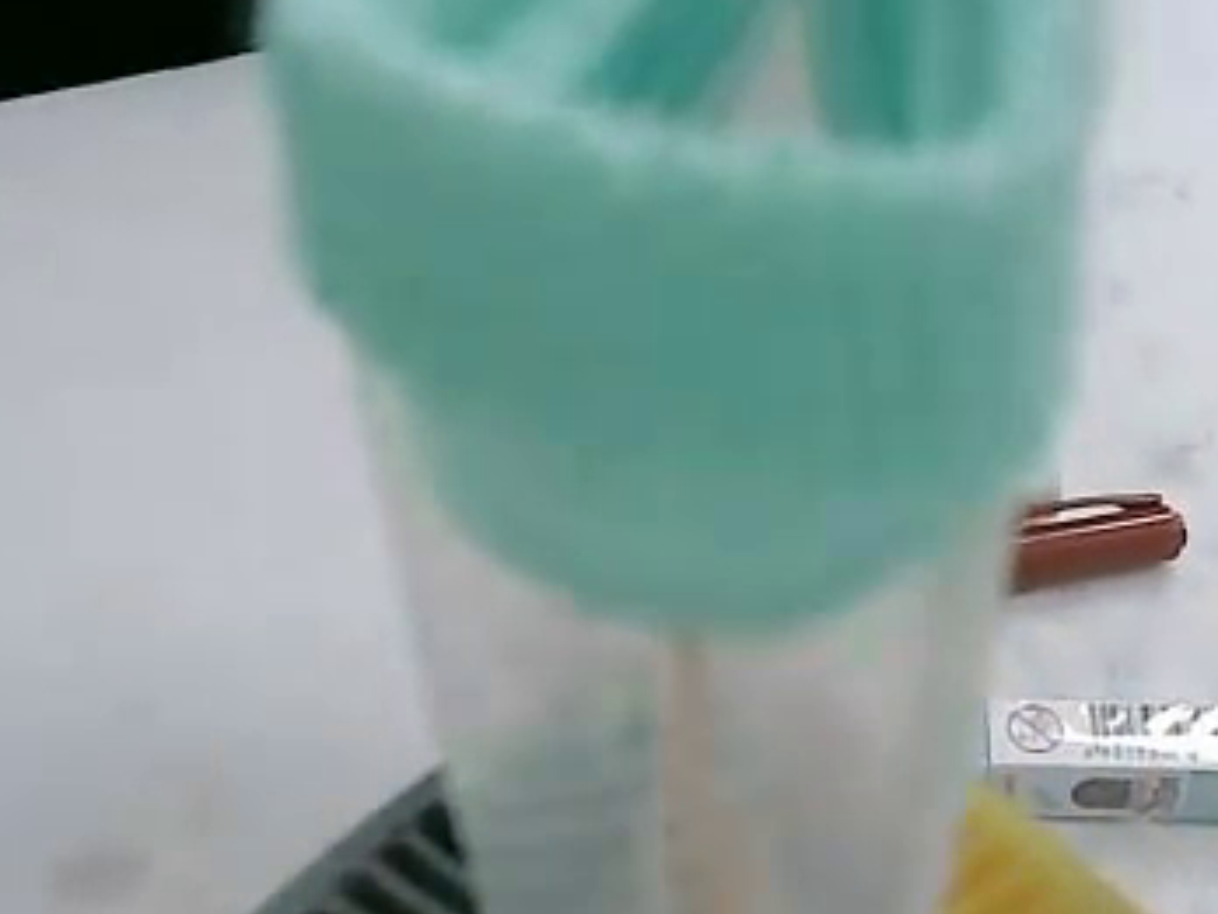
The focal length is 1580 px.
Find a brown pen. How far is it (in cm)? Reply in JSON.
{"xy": [1093, 541], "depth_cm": 33.0}
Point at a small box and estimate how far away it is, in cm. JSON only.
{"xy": [1128, 761], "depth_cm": 28.3}
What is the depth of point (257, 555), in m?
0.342
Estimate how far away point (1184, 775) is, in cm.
28.2
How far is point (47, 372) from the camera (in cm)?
38.5
